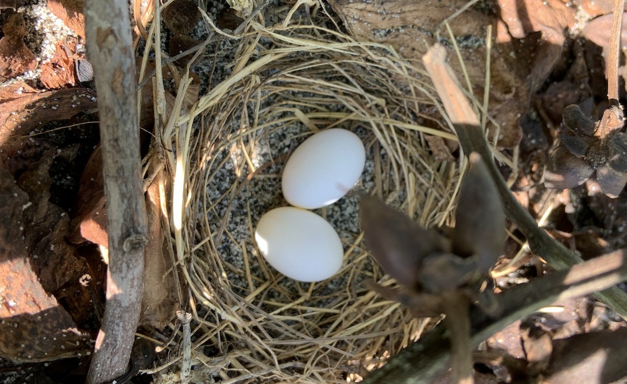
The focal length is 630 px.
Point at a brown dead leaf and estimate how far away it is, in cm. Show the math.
Pixel: (157, 267)
Opposite edges: (154, 177), (160, 328)
Apparent size = √((160 - 154)² + (328 - 177)²) = 151 px
Physical size ≈ 3.6 cm
Distance from the camera = focal length · physical size / apparent size = 630 · 3.6 / 151 = 15.0 cm
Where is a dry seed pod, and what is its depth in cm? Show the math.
Pixel: (479, 216)
Opposite edges: (475, 152), (482, 271)
Apparent size = √((482 - 475)² + (271 - 152)²) = 119 px
Physical size ≈ 2.0 cm
Distance from the camera = focal length · physical size / apparent size = 630 · 2.0 / 119 = 10.6 cm
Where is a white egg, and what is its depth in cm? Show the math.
Pixel: (299, 244)
Opposite edges: (259, 221), (339, 267)
Apparent size = √((339 - 259)² + (267 - 221)²) = 92 px
Physical size ≈ 2.5 cm
Distance from the camera = focal length · physical size / apparent size = 630 · 2.5 / 92 = 17.1 cm
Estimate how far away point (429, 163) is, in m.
0.182
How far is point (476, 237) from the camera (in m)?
0.105
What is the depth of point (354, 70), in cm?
17.0
